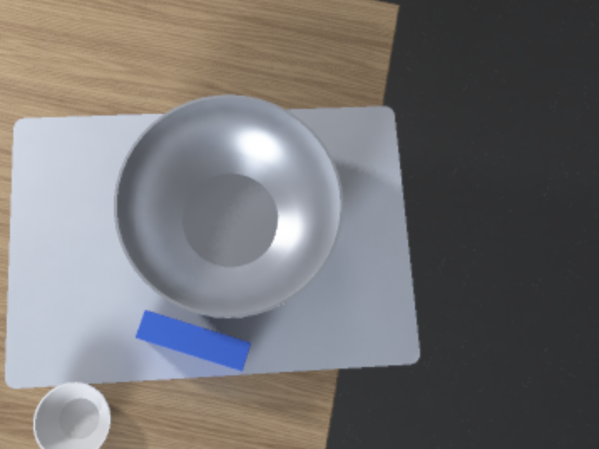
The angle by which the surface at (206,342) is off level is 0°.
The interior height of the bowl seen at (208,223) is 8.8 cm.
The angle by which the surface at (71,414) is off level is 1°.
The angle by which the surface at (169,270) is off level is 44°.
